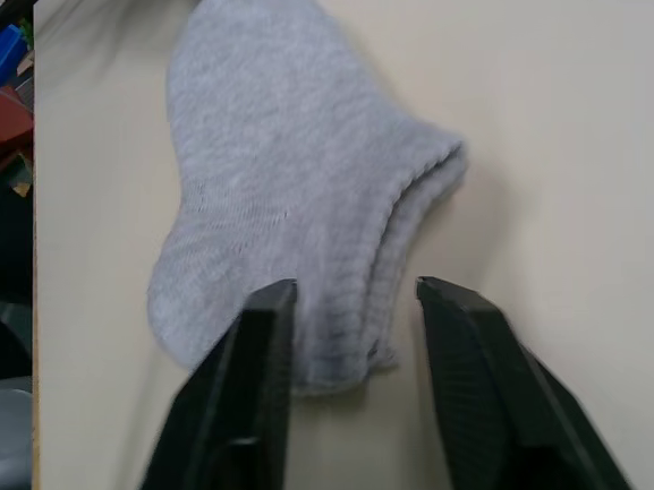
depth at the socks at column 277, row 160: 14.5 cm
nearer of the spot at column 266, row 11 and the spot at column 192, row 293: The spot at column 192, row 293
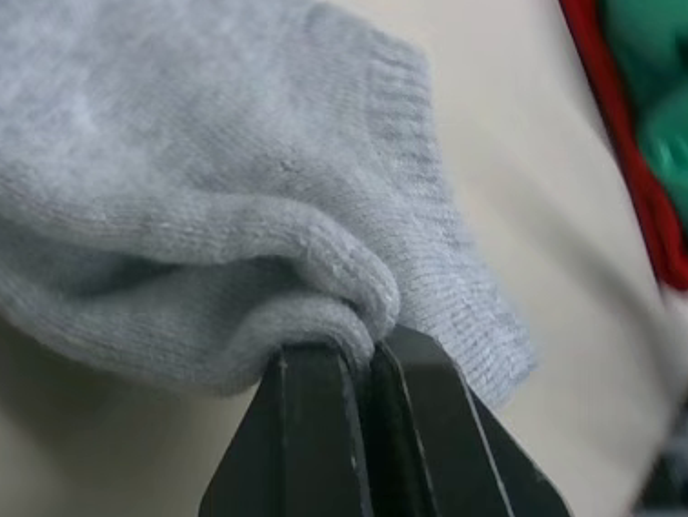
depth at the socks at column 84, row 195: 8.3 cm
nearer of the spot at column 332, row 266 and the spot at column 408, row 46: The spot at column 332, row 266
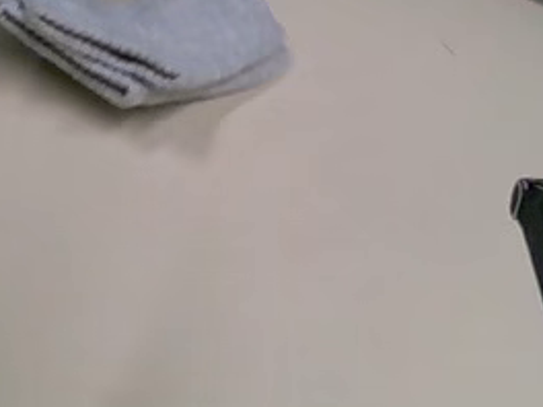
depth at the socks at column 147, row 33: 35.0 cm
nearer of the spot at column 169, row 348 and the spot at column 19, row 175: The spot at column 169, row 348
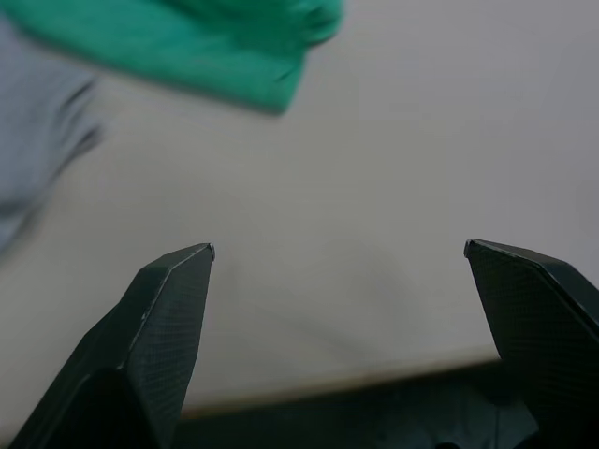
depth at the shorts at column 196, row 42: 20.9 cm
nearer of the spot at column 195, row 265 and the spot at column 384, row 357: The spot at column 195, row 265
